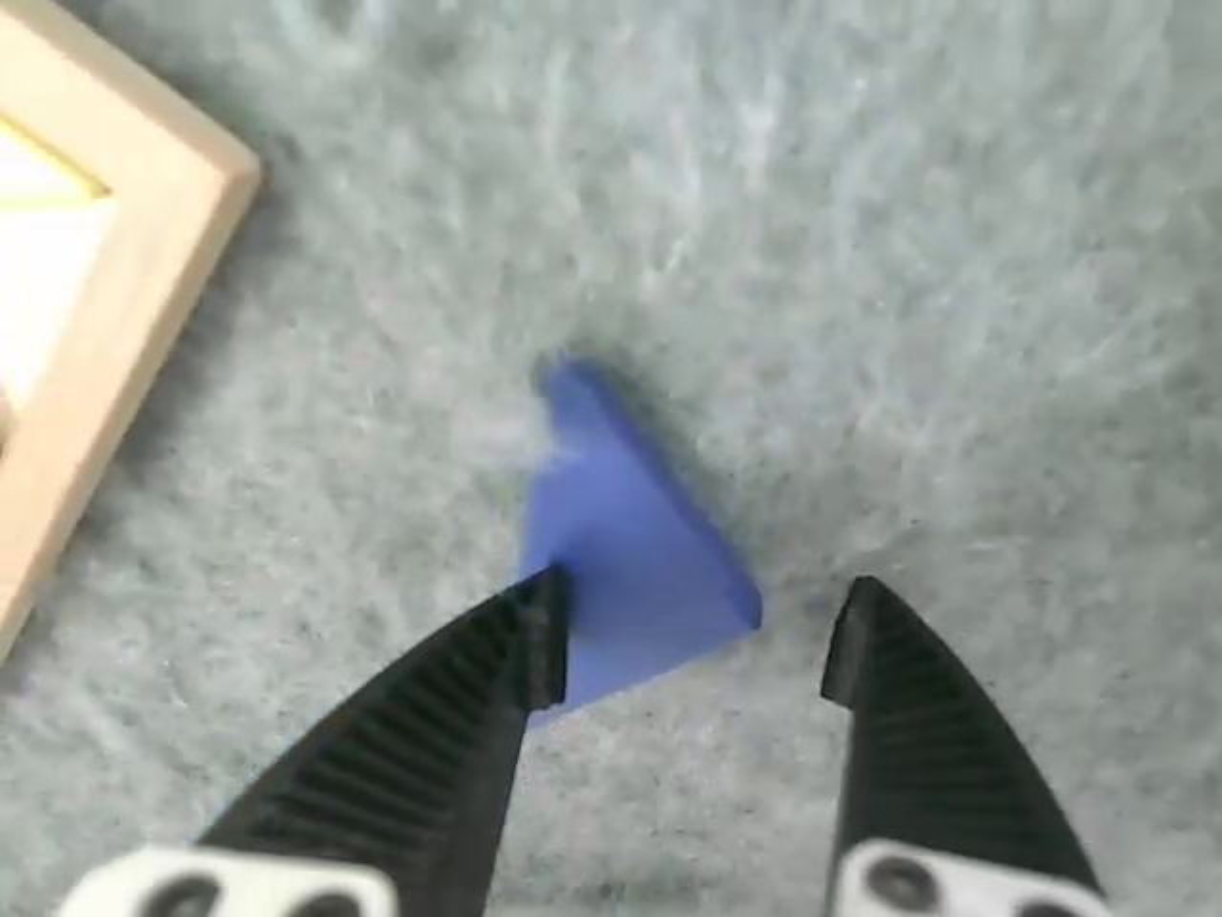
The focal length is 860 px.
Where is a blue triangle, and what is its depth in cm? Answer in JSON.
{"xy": [663, 593], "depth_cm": 11.5}
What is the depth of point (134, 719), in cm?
14.7
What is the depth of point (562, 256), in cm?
10.1
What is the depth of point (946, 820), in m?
0.081
